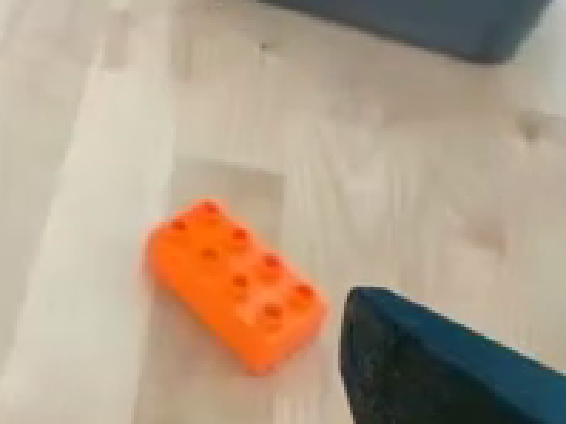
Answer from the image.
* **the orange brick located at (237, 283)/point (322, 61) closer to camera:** The orange brick located at (237, 283)
